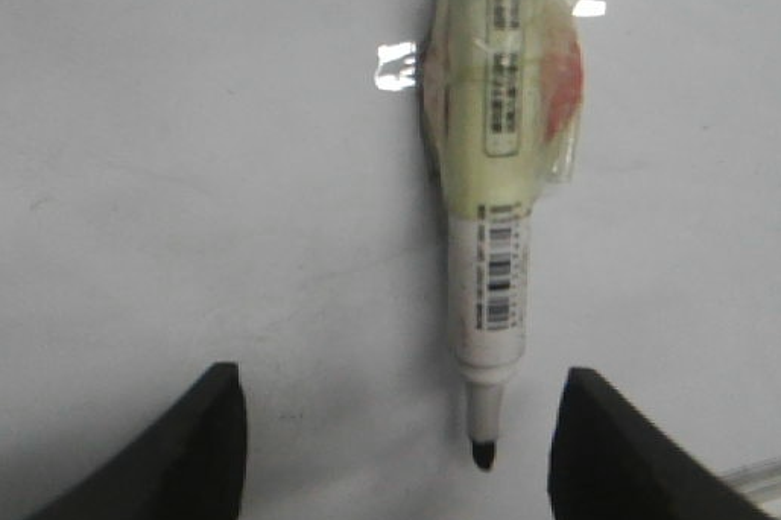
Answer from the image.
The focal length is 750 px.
Suppose the whiteboard at (143,175) gets flicked horizontally so it crosses the whole picture before leaving. Does it go right or left?
Answer: right
Could the gripper sweep through the whole left half of the photo and hit the part of the whiteboard at (143,175)?
Answer: yes
